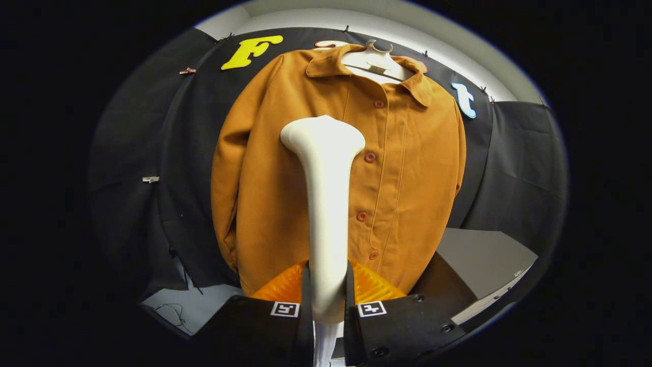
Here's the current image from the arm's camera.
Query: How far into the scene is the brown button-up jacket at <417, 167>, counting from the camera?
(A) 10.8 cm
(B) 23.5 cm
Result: (B) 23.5 cm
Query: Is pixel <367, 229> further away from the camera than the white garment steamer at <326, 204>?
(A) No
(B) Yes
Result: (B) Yes
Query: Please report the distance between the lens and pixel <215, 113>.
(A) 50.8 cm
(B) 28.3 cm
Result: (A) 50.8 cm
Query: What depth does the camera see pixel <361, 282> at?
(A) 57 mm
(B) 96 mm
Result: (B) 96 mm
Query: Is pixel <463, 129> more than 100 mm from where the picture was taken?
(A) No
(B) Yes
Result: (B) Yes
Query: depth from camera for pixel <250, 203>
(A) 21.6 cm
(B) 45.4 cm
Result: (A) 21.6 cm
